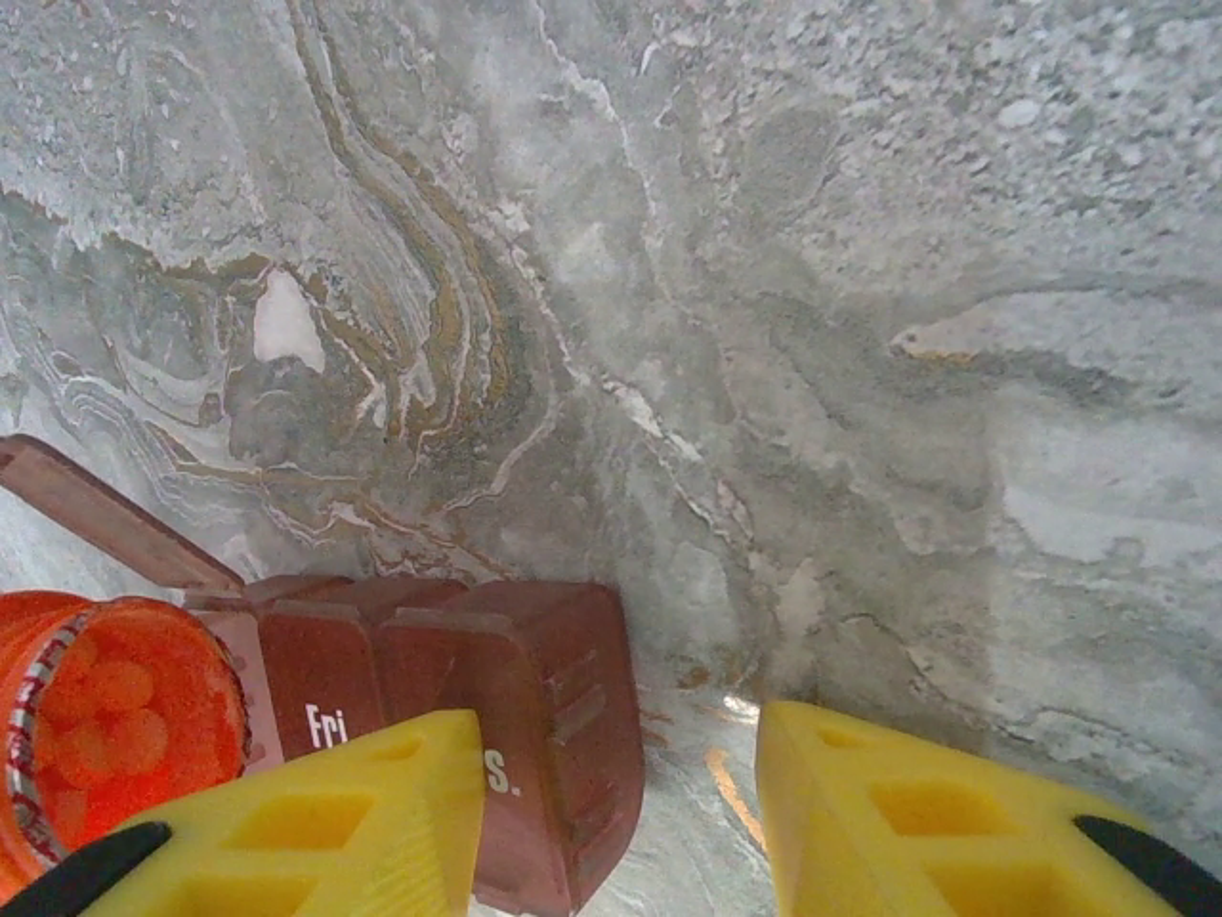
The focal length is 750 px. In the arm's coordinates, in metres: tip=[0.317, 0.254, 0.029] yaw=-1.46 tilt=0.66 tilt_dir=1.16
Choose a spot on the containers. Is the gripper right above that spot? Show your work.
Containers: pixel (526, 688)
Spot straight below the gripper: (674, 700)
Gap right in the image: about -0.008 m
Gap up in the image: about 0.008 m
Image right, in the arm's axes = (cos(yaw), sin(yaw)) = (cos(-1.46), sin(-1.46)) = (0.111, -0.994)
Image up, in the arm's axes = (-sin(yaw), cos(yaw)) = (0.994, 0.111)
Move = gap right * image right + gap up * image up = -0.008 * (0.111, -0.994) + 0.008 * (0.994, 0.111) = (0.007, 0.009) m
New position = tip + move = (0.317, 0.254) + (0.007, 0.009) = (0.324, 0.263) m
Length of the move = sqrt(0.007^2 + 0.009^2) = 0.011 m
Lined up (within 0.02 m)? 0.011 < 0.02, so yes
